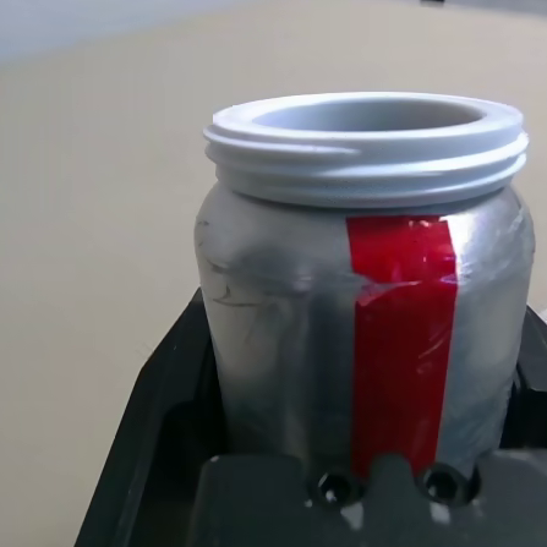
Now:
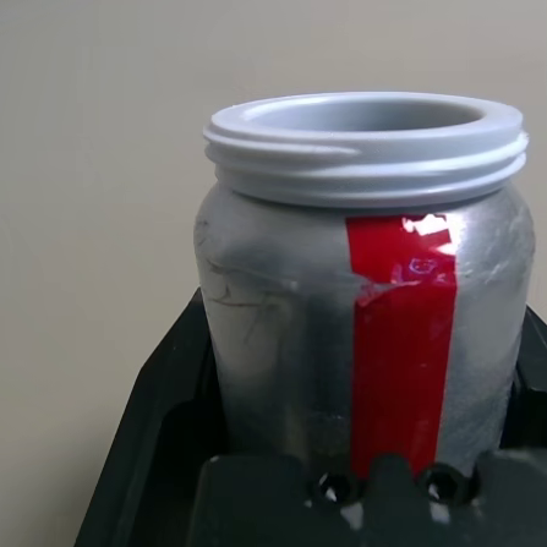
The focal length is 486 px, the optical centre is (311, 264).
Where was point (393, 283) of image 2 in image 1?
moved
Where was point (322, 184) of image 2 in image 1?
moved
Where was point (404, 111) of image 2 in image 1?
on the gripper
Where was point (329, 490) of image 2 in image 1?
on the gripper
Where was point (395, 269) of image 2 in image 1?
moved
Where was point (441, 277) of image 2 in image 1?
moved
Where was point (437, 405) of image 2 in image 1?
on the gripper
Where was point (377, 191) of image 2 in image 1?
moved
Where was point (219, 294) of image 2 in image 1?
on the gripper
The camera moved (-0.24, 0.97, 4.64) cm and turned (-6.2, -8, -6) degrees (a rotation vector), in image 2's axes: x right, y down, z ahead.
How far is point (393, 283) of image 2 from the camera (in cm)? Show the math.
In image 1: it moved, so can't triangulate
Estimated depth ≈ 6.3 cm
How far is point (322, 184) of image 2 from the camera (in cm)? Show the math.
In image 1: it moved, so can't triangulate
Estimated depth ≈ 6.3 cm
